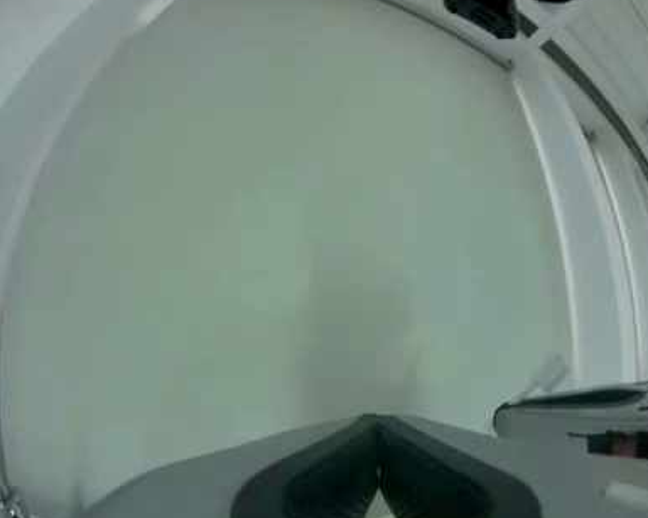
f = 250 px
1. Between the point at (610, 270) and the point at (166, 444), which is at greater depth?
Looks like the point at (610, 270).
2. How far does the point at (242, 412) lie from the point of view of this shot?
Somewhere near 35.6 centimeters.
3. Depth to the point at (532, 139), please.
About 90.8 centimeters.
4. From this vantage point, how far off is the point at (530, 156)?
Looks like 84.4 centimeters.
5. distance from camera to the point at (518, 80)?
Approximately 102.6 centimeters.
6. Let me know the depth of the point at (483, 191).
That's 65.6 centimeters.
